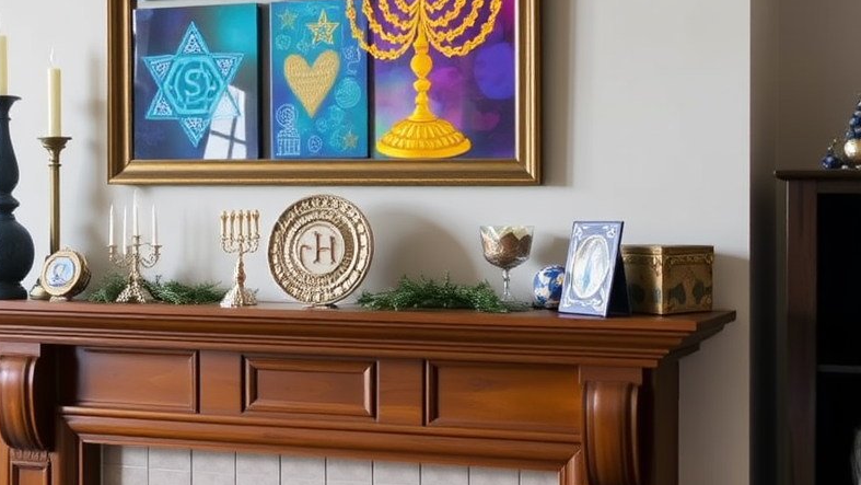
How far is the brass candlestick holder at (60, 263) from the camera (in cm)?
390.6
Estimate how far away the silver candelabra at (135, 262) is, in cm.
389.3
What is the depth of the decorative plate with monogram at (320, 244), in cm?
367.2
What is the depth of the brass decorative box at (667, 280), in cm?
328.9
